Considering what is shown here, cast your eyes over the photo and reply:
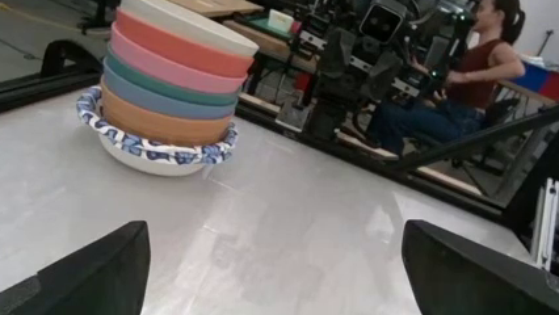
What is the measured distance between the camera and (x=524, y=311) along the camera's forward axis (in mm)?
71

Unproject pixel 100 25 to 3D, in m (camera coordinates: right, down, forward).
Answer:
(-1.806, -1.330, 4.140)

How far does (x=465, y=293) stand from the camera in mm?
85

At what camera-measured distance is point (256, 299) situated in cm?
36.0

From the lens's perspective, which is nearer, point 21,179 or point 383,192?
point 21,179

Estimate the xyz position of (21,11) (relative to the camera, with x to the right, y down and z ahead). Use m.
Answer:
(-2.365, -1.346, 3.688)

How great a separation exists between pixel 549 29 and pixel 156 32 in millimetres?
5011

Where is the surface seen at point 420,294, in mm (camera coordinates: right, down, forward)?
(32, 32, 101)

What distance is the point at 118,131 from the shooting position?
0.412 m

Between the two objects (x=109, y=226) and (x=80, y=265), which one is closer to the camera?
(x=80, y=265)

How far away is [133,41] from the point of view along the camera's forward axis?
394mm

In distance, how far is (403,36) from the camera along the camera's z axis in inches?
23.79

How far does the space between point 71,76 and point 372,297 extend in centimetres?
50.9

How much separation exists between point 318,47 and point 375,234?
265 millimetres

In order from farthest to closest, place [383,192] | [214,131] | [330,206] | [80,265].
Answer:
[383,192] → [330,206] → [214,131] → [80,265]

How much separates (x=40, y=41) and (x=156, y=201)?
345.2 centimetres

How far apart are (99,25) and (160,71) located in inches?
168.95

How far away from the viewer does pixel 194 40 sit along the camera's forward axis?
0.390m

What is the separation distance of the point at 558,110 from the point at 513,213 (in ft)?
0.611

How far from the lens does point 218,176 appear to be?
0.543 metres

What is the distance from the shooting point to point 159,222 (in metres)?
0.403

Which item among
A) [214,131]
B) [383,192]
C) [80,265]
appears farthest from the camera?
[383,192]

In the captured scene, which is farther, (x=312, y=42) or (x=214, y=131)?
(x=312, y=42)
